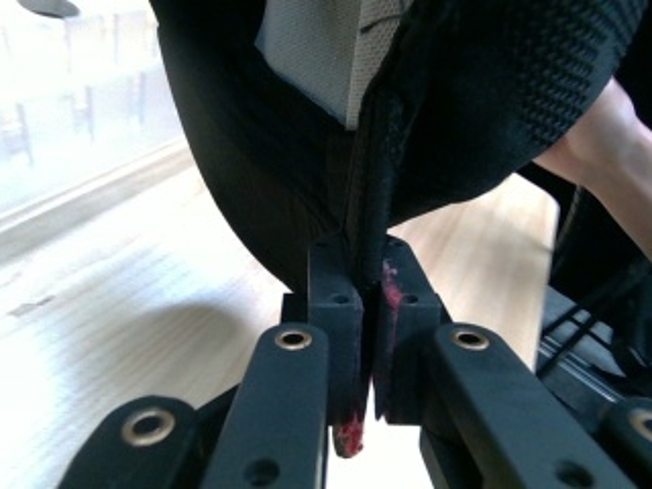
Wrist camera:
Measure the straight-line distance from the cap at (492, 92) to the pale inner lining panel at (318, 51). Give it in centimetres. Roughly is fine. Just the number.
Answer:
4
Tell me the distance from the camera to the cap at (492, 92). Give it in centimetres. Roughly is fine. Just the number.
Answer:
8
Which one is deeper in the image, the pale inner lining panel at (318, 51) or the spot at pixel (559, 78)?
Answer:
pale inner lining panel at (318, 51)
How much further away from here is the spot at pixel (58, 453) than the spot at pixel (253, 363) in centimetres? Roughly is fine. Just the number.
Answer:
11
camera to the spot at pixel (304, 329) distance pls
Give it in centimetres. Roughly is fine. Just the number.
Answer:
7
Tell me the distance from the viewpoint to the spot at pixel (251, 337). Give it in centimetres. Roughly is fine. Just the number.
Answer:
24
Report the depth value at the spot at pixel (337, 269). Give it in centimetres. Roughly is fine. Just the number.
Answer:
9
